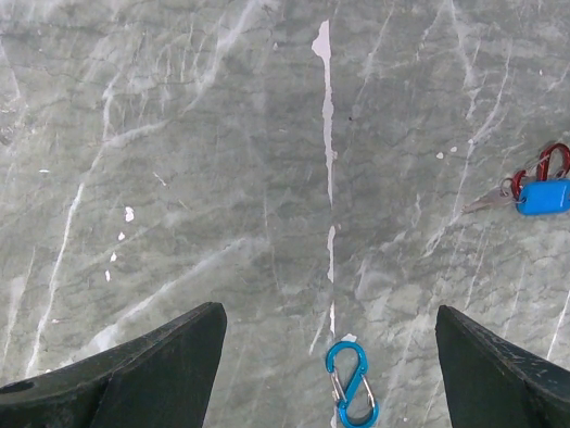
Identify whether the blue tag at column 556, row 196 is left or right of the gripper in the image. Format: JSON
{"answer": "right"}
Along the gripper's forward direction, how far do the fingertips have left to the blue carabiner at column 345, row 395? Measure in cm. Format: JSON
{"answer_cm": 1.3}
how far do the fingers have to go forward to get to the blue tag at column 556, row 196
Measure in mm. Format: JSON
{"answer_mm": 128}
